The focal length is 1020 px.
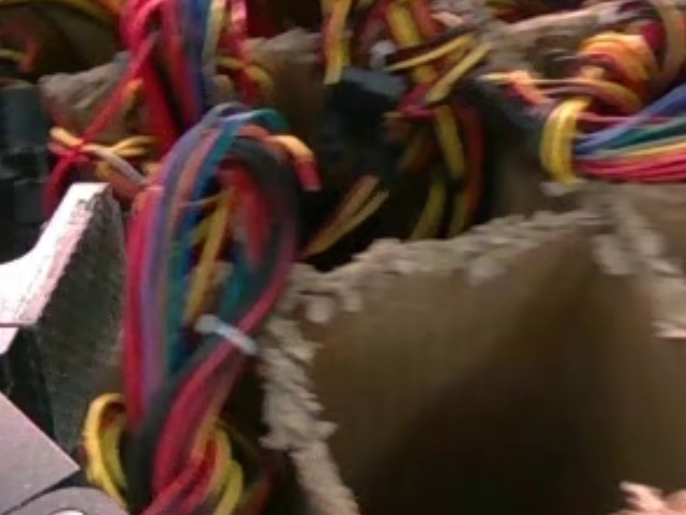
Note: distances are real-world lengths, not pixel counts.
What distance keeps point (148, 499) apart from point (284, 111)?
0.122m

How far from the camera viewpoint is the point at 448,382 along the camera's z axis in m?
0.286

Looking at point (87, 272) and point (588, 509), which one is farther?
point (588, 509)

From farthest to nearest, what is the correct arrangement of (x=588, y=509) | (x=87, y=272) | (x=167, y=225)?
(x=588, y=509) → (x=167, y=225) → (x=87, y=272)

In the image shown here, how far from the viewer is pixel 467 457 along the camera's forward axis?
1.047 ft

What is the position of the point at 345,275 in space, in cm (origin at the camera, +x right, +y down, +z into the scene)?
(0.1, 0.4, 24.9)

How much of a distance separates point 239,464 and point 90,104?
113 mm

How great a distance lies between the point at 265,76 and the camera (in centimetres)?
27.3

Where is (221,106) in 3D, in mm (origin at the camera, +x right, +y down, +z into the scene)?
(-28, -36, 238)

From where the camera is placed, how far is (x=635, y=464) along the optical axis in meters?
0.277

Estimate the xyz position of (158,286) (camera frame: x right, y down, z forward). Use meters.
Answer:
(-0.042, 0.006, 0.235)

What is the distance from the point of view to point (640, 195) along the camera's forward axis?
10.05 inches

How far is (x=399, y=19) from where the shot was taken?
279 mm

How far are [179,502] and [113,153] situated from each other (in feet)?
0.302

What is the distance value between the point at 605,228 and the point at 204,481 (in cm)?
11.3

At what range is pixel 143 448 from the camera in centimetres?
23.5

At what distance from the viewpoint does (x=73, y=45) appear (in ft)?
1.041

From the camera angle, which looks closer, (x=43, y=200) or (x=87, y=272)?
(x=87, y=272)

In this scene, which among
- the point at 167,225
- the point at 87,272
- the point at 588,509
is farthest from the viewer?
the point at 588,509

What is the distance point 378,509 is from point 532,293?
95mm

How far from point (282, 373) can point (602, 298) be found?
86 mm

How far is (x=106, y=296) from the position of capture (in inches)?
5.66
